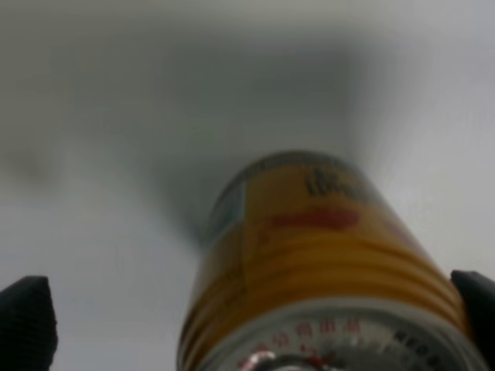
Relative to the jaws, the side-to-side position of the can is 0.007 meters to the right.
